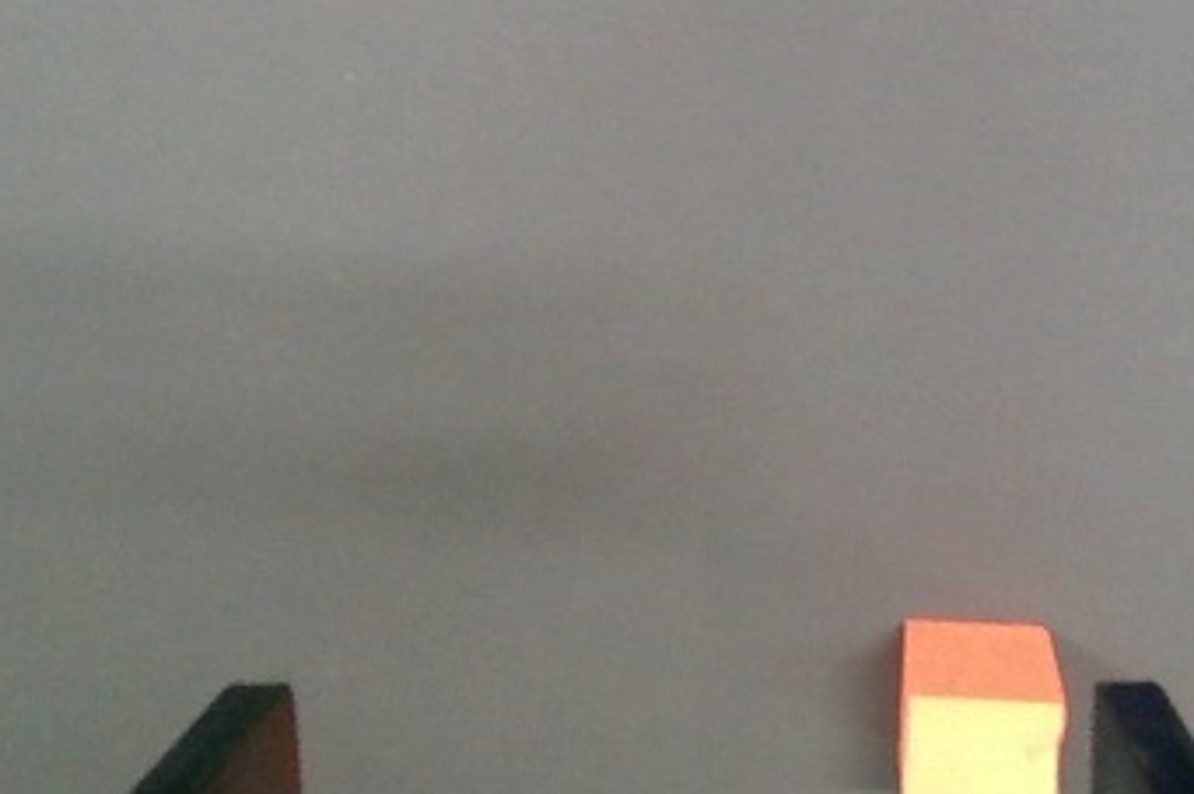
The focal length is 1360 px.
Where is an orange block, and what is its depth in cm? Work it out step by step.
Pixel: (978, 704)
Opposite edges: (901, 731), (1062, 731)
Span in the image = 1062 - 901 = 161 px
True span ≈ 6.3 cm
Distance = focal length · true span / span in the image = 1360 · 6.3 / 161 = 53.2 cm
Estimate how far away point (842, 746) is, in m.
0.600
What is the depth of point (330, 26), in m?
0.546
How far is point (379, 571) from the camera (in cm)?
59.9
